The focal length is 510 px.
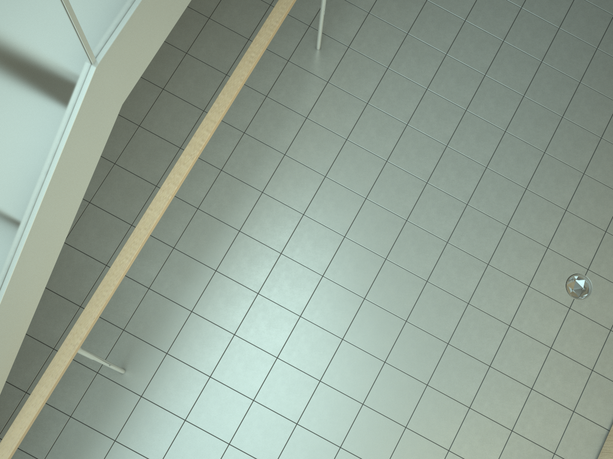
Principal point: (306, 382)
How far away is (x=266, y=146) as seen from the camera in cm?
355

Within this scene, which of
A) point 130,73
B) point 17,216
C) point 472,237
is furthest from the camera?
point 472,237

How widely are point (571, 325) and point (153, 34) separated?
3.04 m

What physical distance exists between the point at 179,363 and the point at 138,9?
1.94 metres

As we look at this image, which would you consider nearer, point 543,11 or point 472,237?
point 472,237

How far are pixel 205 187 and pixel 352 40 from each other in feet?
5.11

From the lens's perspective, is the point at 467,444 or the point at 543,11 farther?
the point at 543,11

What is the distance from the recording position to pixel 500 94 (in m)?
3.72

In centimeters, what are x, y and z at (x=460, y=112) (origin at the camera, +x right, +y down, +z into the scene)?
(111, -195, 368)

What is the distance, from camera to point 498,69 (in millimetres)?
3744

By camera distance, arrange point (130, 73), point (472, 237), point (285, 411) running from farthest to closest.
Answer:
point (472, 237) → point (285, 411) → point (130, 73)

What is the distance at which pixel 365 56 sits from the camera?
3690 millimetres

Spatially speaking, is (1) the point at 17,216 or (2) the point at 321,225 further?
(2) the point at 321,225

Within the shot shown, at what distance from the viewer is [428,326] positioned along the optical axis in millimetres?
3464

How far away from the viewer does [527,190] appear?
3636 mm

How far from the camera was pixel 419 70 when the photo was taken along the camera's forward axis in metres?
3.70

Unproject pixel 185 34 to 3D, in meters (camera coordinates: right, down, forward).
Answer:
(-0.86, -2.47, 3.62)

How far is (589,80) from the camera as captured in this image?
3.78m

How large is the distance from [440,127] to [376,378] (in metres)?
1.90

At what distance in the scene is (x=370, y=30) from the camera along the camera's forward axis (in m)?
3.72

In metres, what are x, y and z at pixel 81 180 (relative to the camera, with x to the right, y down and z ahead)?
(-0.90, -0.81, 2.04)

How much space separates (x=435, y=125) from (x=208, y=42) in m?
1.72

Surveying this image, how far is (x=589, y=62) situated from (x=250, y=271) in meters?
3.01
